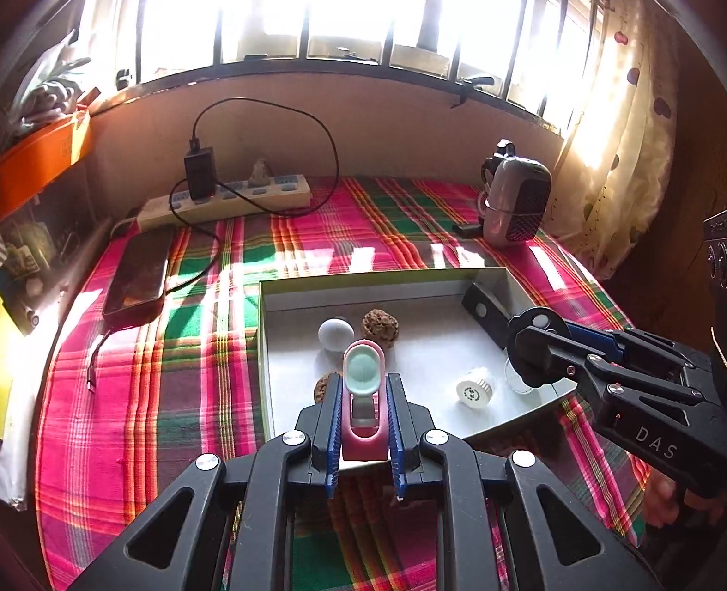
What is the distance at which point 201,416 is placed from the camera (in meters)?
0.159

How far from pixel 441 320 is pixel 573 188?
2.250ft

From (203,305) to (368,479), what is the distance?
200 millimetres

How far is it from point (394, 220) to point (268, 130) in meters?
0.259

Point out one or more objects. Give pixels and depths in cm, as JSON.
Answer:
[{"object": "pink clip", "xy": [364, 403], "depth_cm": 10.3}, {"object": "white cap", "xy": [475, 391], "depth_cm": 18.0}]

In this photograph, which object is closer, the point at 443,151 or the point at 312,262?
the point at 312,262

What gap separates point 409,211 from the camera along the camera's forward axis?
0.419m

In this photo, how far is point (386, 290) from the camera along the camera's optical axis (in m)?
0.251

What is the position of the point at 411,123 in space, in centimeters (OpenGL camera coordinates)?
(8.9, 32.0, -45.4)

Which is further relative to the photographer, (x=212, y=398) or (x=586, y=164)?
(x=586, y=164)

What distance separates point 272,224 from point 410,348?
0.235m

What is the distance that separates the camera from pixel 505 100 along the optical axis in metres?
0.457

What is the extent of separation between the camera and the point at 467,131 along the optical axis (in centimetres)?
48.9

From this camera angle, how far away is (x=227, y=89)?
0.321 metres

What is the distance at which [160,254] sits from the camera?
0.852 ft

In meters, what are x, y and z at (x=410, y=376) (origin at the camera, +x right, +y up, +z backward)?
(0.036, -0.061, -0.207)

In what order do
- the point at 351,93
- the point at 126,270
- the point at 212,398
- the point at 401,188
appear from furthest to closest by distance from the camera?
the point at 401,188, the point at 351,93, the point at 126,270, the point at 212,398

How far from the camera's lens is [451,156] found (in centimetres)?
52.3
